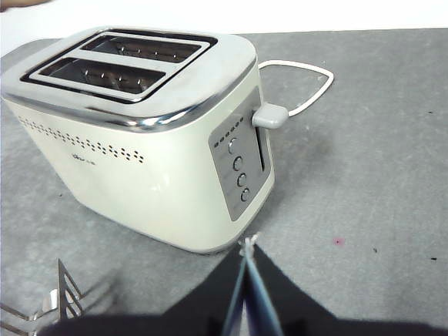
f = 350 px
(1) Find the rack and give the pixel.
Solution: (47, 306)
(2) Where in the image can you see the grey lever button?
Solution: (269, 115)
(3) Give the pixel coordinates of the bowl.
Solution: Not in view.
